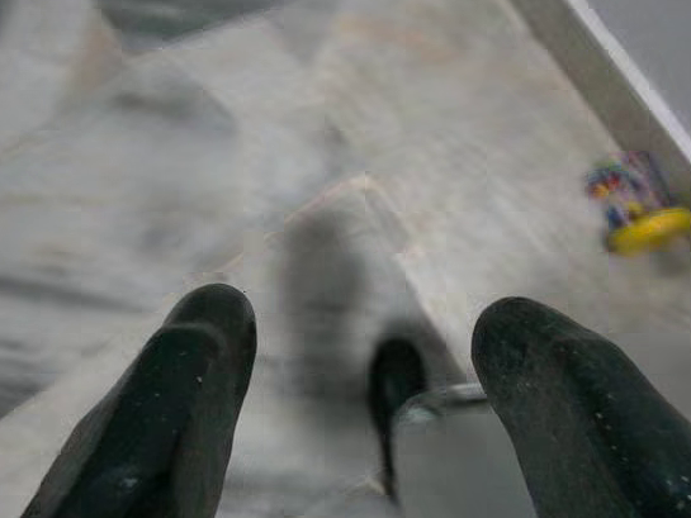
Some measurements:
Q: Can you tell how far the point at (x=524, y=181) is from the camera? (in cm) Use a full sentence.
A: In this image, the depth of the point at (x=524, y=181) is roughly 66.8 centimeters.
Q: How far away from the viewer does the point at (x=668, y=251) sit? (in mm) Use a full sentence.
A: The point at (x=668, y=251) lies at roughly 639 millimeters from the camera.
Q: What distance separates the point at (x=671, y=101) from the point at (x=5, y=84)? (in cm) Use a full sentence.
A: Measured point to point, the point at (x=671, y=101) and the point at (x=5, y=84) are 90.3 centimeters apart.
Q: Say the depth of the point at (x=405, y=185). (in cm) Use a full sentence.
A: The point at (x=405, y=185) appears at a camera distance of 67.3 centimeters.
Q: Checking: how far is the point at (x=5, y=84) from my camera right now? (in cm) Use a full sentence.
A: The distance between the lens and the point at (x=5, y=84) is 77.8 centimeters.
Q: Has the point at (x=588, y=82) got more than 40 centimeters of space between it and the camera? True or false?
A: True.
